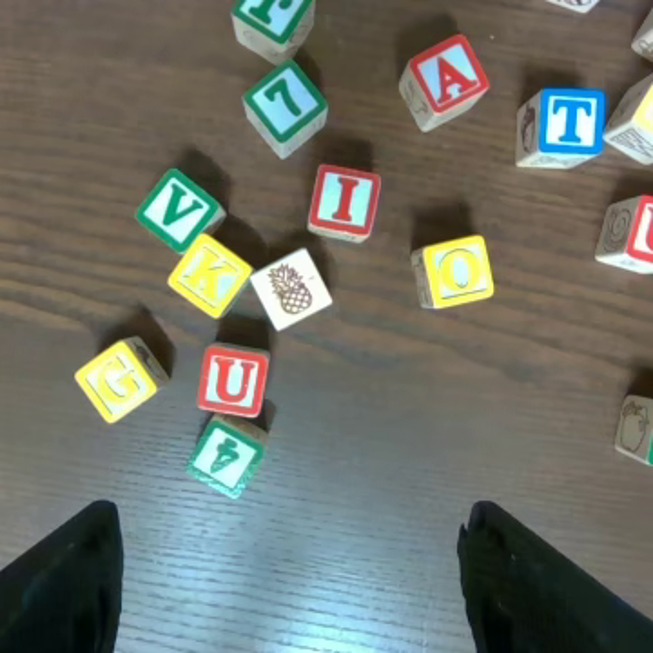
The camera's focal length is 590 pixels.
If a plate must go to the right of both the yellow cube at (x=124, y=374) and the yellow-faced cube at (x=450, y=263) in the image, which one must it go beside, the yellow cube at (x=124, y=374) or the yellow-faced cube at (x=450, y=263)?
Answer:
the yellow-faced cube
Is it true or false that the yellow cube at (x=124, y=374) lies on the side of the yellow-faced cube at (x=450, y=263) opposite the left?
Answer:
false
